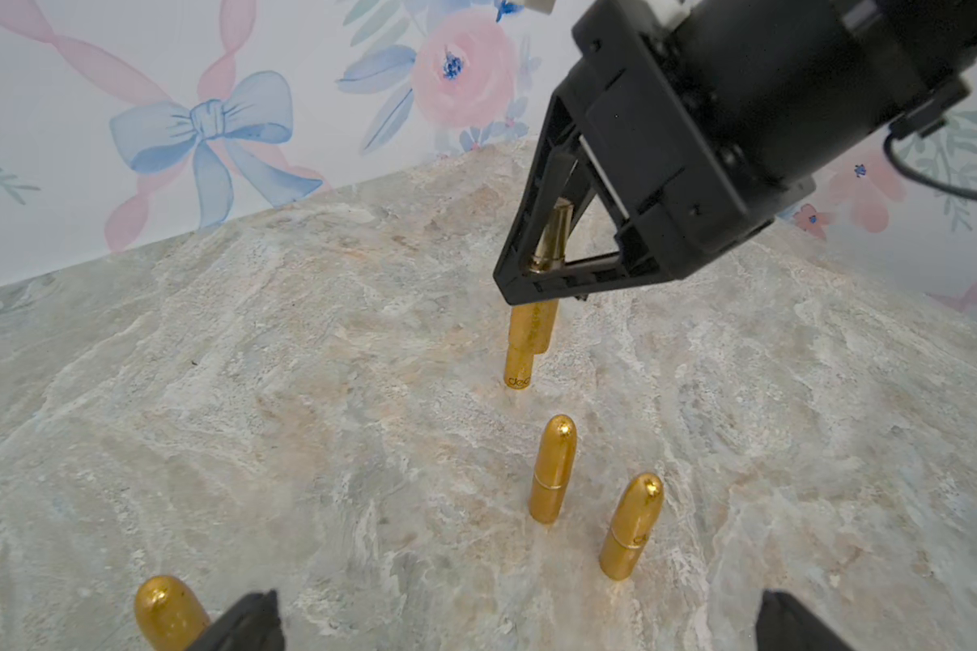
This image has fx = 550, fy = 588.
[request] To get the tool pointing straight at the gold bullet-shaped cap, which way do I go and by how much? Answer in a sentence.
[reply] 127mm to the left and 95mm down should do it.
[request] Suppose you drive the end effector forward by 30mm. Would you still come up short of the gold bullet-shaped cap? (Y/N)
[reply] Y
